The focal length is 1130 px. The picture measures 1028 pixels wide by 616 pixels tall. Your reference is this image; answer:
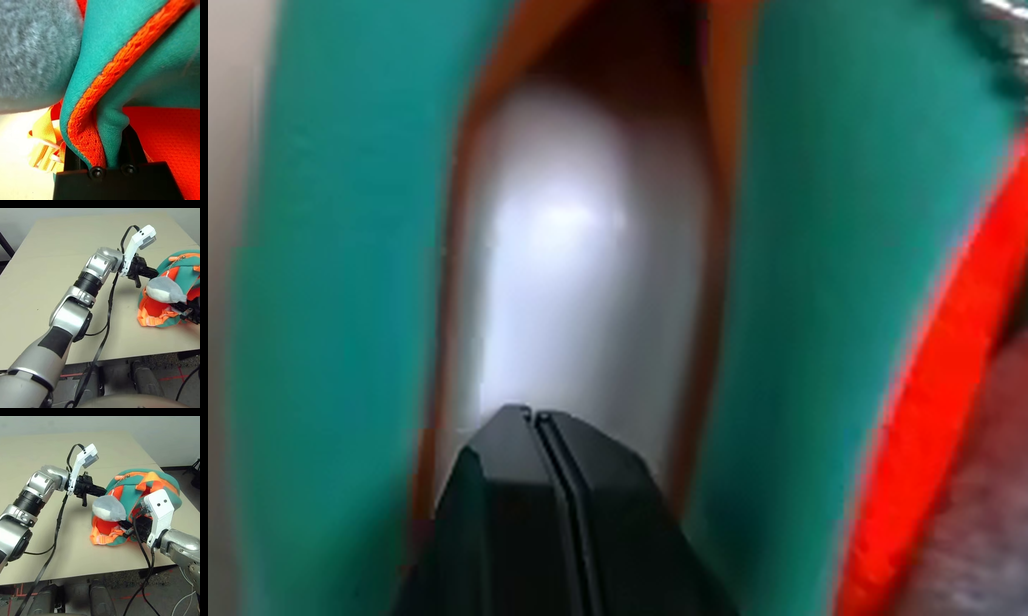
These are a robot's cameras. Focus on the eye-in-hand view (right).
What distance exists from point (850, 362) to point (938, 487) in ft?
0.058

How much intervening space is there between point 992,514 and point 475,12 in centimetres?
6.9

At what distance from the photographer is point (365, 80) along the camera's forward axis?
0.355 ft

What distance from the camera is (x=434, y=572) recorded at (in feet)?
0.309

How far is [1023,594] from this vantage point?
10.5cm

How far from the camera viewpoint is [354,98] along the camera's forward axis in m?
0.109

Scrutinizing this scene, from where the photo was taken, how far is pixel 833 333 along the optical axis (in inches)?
4.70

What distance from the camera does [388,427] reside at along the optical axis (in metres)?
0.124

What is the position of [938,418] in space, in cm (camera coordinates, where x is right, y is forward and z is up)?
(3.3, 12.3, -1.2)

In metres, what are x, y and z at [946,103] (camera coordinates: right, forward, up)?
(0.030, 0.113, 0.019)

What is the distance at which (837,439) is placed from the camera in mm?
121

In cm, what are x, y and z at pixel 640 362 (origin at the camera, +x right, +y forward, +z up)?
(0.2, 14.0, -0.7)

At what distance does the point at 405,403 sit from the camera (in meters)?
0.124

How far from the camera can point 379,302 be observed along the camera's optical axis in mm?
121

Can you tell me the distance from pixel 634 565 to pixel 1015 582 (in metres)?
0.035
